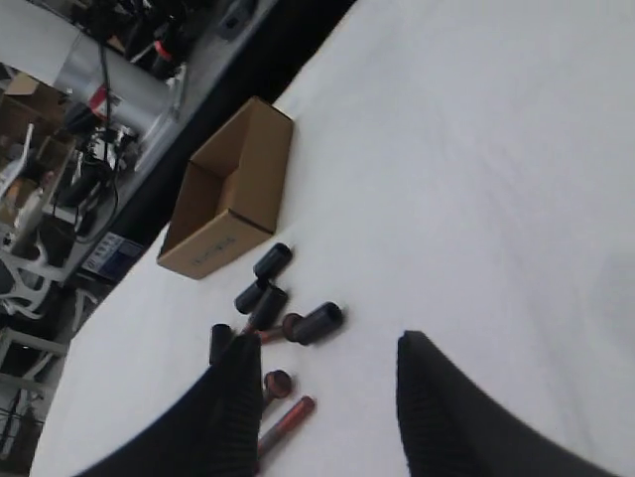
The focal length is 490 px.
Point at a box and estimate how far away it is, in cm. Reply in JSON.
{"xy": [245, 178], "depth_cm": 47.3}
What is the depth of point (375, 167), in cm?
38.9
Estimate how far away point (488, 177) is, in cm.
29.2
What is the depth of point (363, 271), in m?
0.346
